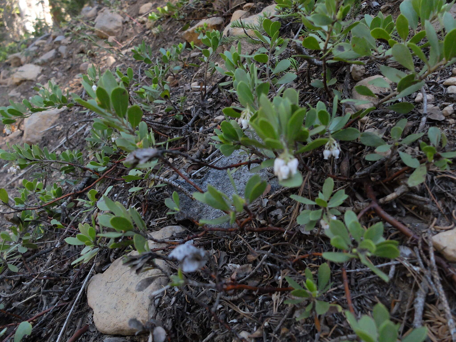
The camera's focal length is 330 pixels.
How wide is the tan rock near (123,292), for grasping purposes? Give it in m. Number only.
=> 0.081
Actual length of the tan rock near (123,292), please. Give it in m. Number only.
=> 0.149
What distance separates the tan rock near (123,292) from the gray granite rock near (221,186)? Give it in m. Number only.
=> 0.172
